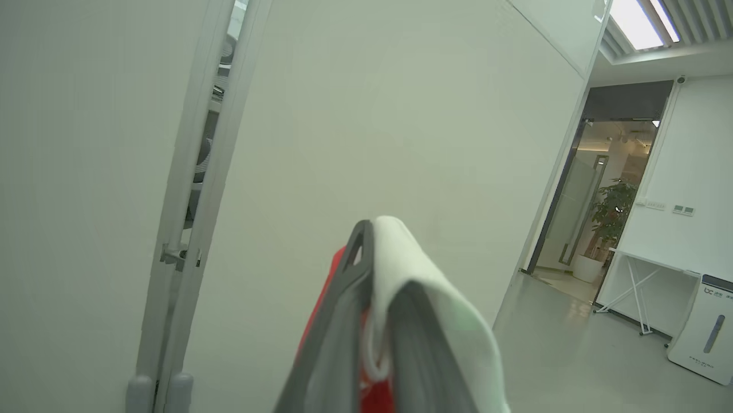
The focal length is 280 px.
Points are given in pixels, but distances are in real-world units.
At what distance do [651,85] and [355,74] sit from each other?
366.9 centimetres

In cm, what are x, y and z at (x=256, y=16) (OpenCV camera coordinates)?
(-18.5, -32.1, 46.5)

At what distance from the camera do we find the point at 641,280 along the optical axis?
2488 mm

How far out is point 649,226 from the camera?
2.476 m

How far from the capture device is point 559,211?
11.577 feet

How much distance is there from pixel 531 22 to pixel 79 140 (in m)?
0.997

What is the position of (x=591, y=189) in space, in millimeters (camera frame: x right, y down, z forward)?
(3058, -228, 3713)

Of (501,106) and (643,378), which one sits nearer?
(501,106)

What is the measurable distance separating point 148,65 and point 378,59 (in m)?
0.400

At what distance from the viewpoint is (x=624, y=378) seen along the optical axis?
5.098ft

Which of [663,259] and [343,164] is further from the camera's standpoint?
[663,259]

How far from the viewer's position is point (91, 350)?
46.9cm

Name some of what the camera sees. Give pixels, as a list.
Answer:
- white appliance (701, 335)

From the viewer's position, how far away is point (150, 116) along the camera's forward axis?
43.6cm

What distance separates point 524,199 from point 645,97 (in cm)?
311.0

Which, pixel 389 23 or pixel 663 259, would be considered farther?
pixel 663 259

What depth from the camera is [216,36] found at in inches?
17.71

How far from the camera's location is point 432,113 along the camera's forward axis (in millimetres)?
658
